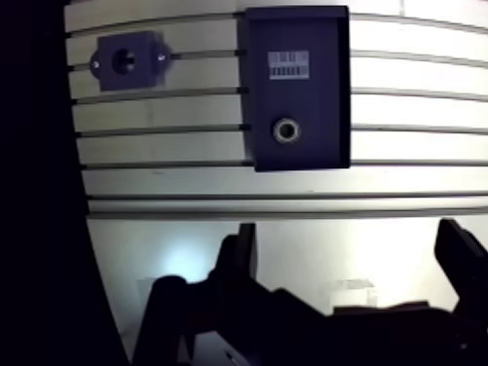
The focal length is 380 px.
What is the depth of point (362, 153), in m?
0.509
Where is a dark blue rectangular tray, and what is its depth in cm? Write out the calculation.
Pixel: (310, 108)
Opposite edges: (239, 89), (349, 87)
Apparent span = sqrt((349 - 239)**2 + (89 - 87)**2) = 110 px
Real span ~ 14.4 cm
Depth = focal length * real span / apparent span = 380 * 14.4 / 110 = 49.7 cm
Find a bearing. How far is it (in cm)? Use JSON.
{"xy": [286, 129], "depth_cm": 48.8}
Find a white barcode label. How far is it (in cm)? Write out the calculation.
Pixel: (289, 64)
Opposite edges: (268, 64), (309, 64)
Apparent span = 309 - 268 = 41 px
Real span ~ 5.2 cm
Depth = focal length * real span / apparent span = 380 * 5.2 / 41 = 48.2 cm
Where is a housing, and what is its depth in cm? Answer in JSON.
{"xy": [138, 73], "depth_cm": 44.1}
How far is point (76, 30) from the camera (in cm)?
44.3
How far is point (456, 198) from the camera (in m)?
0.536
